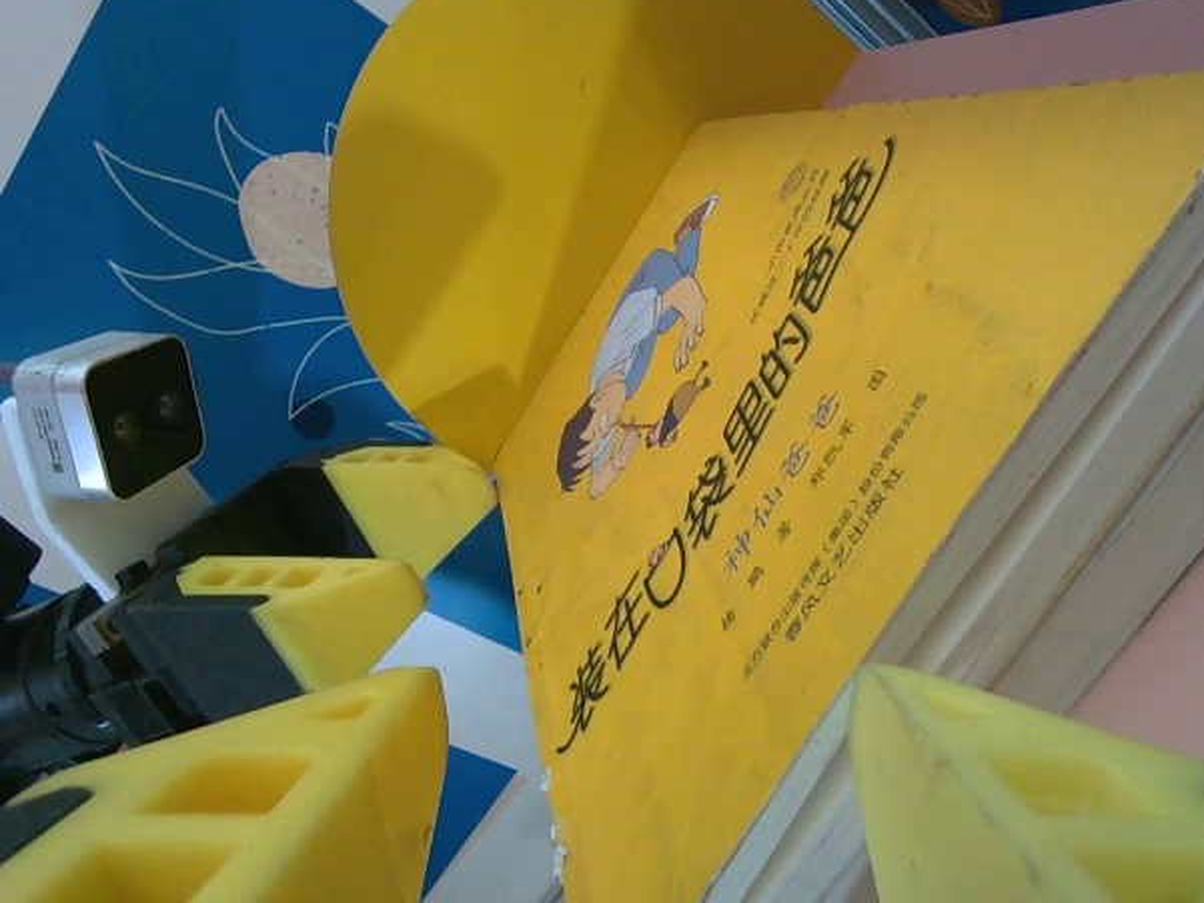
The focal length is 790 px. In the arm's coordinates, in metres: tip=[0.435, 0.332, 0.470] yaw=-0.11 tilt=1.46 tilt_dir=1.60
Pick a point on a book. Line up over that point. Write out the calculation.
Book: at (838, 321)
Spot straight below the gripper: (766, 761)
Offset right in the picture ~ 0.034 m
Offset up in the picture ~ 0.061 m
Picture right, in the arm's axes = (cos(yaw), sin(yaw)) = (cos(-0.11), sin(-0.11)) = (0.994, -0.110)
Picture up, in the arm's axes = (-sin(yaw), cos(yaw)) = (0.110, 0.994)
Move = offset right * picture right + offset up * picture up = 0.034 * (0.994, -0.110) + 0.061 * (0.110, 0.994) = (0.041, 0.057) m
New position = tip + move = (0.435, 0.332) + (0.041, 0.057) = (0.476, 0.389) m
Distance to move = sqrt(0.041**2 + 0.057**2) = 0.070 m
Lined up to begin with (within 0.02 m)? 0.070 >= 0.02, so no
